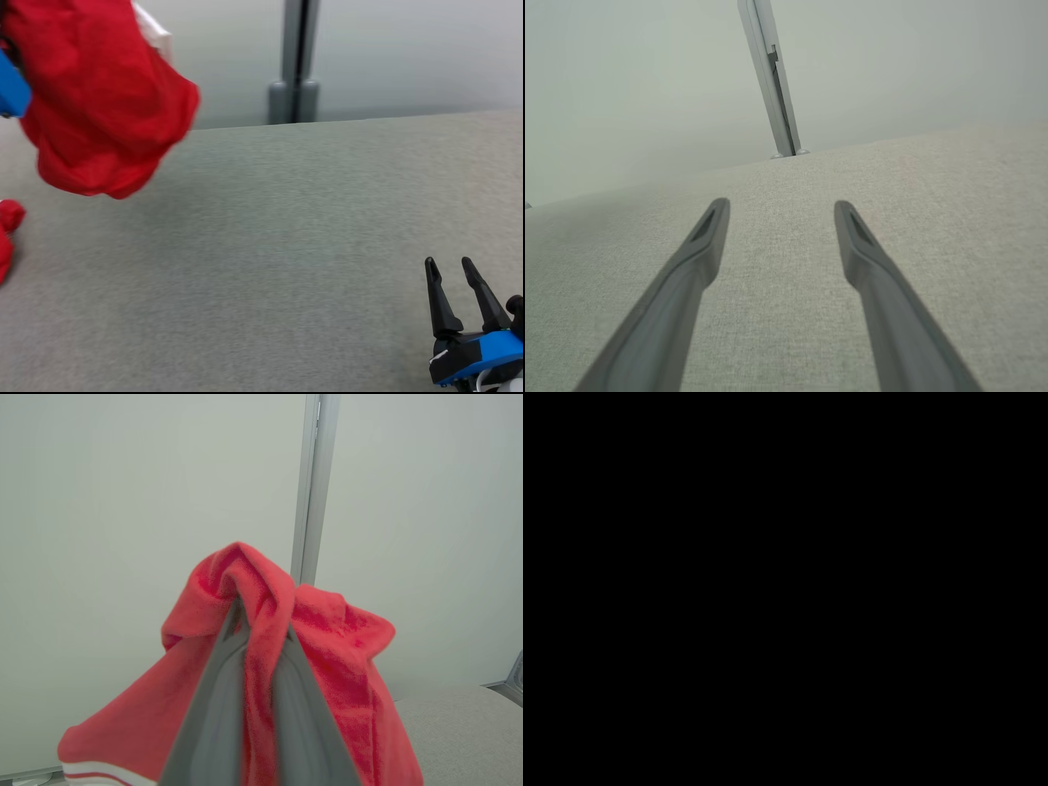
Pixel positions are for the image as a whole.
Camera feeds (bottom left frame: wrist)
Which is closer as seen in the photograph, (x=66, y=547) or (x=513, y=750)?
(x=66, y=547)

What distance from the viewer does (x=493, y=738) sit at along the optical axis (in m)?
0.498

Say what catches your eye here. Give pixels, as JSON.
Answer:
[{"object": "garment", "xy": [345, 640]}]

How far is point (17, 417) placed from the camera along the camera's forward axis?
338 mm

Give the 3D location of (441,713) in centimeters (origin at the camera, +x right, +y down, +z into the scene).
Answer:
(38.8, 26.6, 56.8)

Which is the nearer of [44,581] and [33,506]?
[33,506]

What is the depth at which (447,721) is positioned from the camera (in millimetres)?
546

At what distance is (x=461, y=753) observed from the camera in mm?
472

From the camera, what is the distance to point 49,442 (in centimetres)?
36.0

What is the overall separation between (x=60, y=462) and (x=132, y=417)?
0.123 metres

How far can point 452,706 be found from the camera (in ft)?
1.935

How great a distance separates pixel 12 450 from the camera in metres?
0.350

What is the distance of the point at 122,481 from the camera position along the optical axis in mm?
407

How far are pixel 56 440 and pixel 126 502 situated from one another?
11.9 cm

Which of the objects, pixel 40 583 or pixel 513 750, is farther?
pixel 513 750

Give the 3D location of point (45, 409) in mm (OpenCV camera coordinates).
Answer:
(-296, -247, 343)

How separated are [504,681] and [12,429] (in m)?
1.508

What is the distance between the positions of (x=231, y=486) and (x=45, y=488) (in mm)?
281
